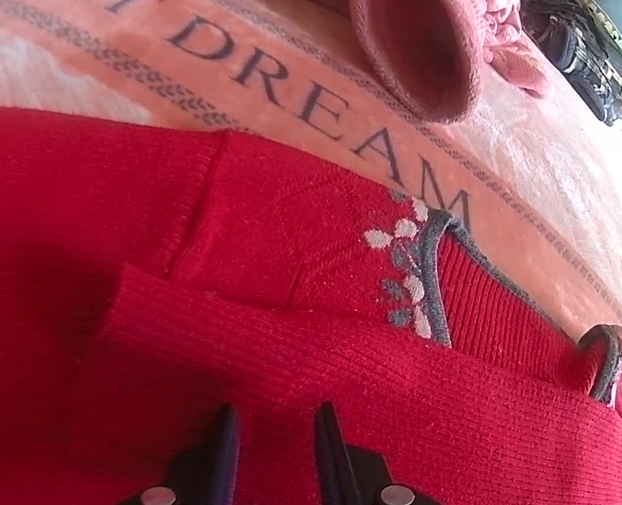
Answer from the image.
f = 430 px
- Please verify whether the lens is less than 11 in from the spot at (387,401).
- Yes.
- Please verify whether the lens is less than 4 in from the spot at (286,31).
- No.
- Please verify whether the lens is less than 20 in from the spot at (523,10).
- No.
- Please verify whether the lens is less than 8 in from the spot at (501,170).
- No.
